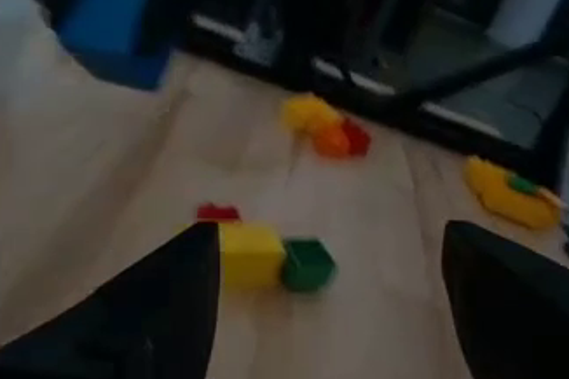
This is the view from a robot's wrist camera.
Which direction, left or right, would the small blue block at x=103, y=16 travel in this view if relocated to the gripper's other side?
right
Which side should I shove the small blue block at x=103, y=16 from, right or left, so it slides out of the frame across the more distant side edge?
left
If y coordinates were measured upward from the bottom edge of the photo, which of the green block at x=309, y=266 or the small blue block at x=103, y=16 would have the larger y?
the small blue block
If the small blue block at x=103, y=16 were picked up and set down right beside the green block at x=309, y=266, would it have moved mostly away from the camera or toward the camera?
away from the camera
